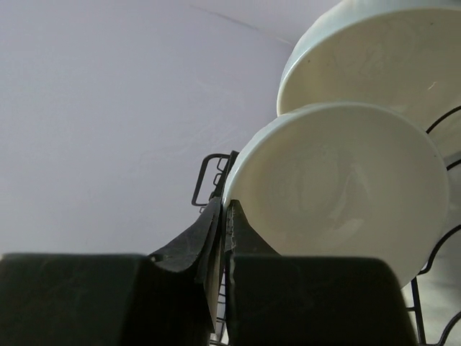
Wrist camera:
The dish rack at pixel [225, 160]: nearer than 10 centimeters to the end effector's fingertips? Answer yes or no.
No.
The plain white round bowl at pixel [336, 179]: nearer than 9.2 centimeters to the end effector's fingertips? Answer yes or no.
Yes.
